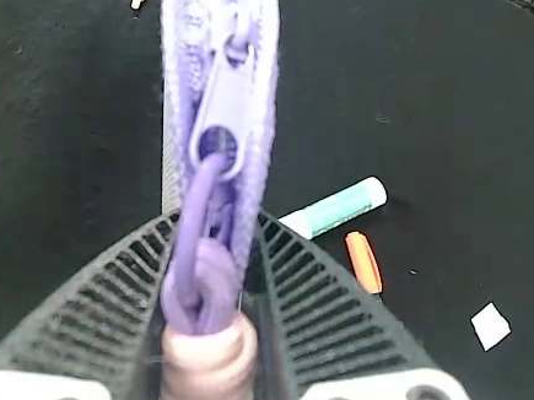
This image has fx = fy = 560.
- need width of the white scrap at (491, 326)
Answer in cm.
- approx. 2.1 centimetres
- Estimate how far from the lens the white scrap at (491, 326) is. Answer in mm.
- approx. 362 millimetres
